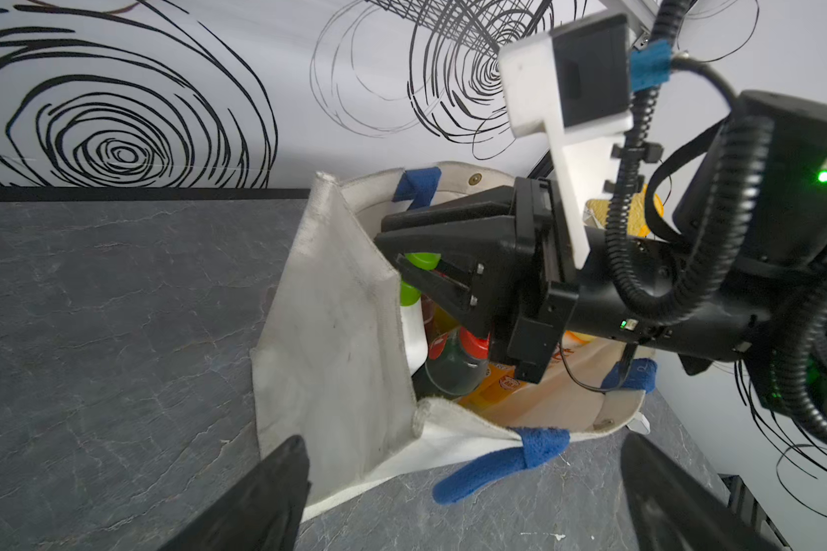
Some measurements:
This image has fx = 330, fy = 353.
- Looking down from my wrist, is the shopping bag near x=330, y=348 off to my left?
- yes
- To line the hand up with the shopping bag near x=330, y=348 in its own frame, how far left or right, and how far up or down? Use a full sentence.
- It's 9.0 cm to the left and 6.5 cm down in the gripper's frame.
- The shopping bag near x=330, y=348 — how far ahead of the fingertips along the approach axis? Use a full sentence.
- Moving straight along its axis, the tool tip reaches the level of the shopping bag near x=330, y=348 after 11.2 cm.
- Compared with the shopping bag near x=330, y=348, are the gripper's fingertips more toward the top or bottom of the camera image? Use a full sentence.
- The gripper's fingertips are nearer the bottom of the camera image than the shopping bag near x=330, y=348.
